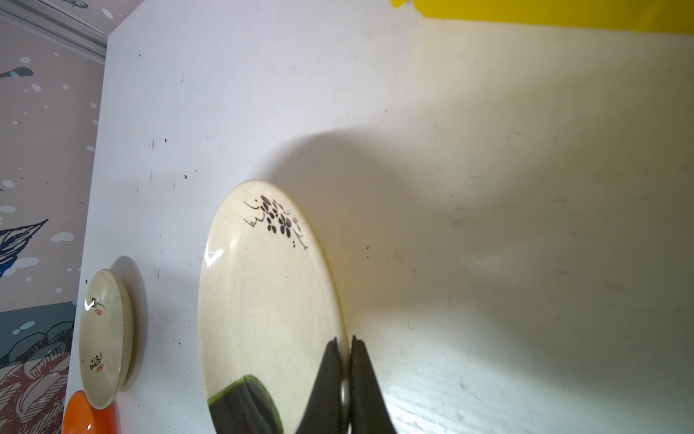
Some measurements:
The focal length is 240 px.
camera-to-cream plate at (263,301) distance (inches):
6.2
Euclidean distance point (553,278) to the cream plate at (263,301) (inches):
6.0
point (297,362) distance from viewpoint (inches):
5.4
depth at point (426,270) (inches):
4.8
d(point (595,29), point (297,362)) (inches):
7.8
